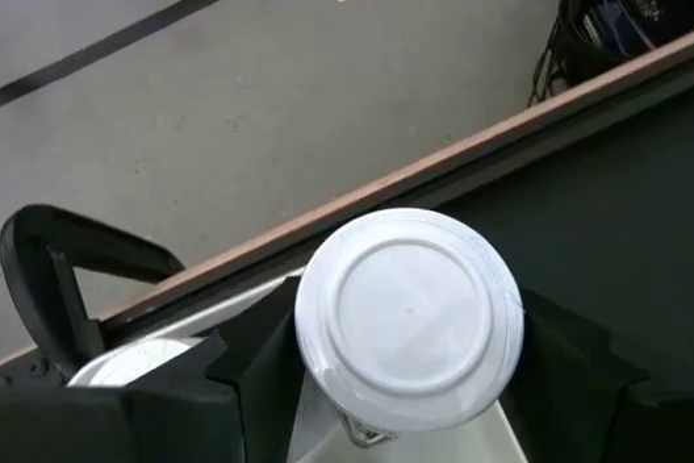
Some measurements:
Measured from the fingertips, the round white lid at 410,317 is 2.6 cm away.
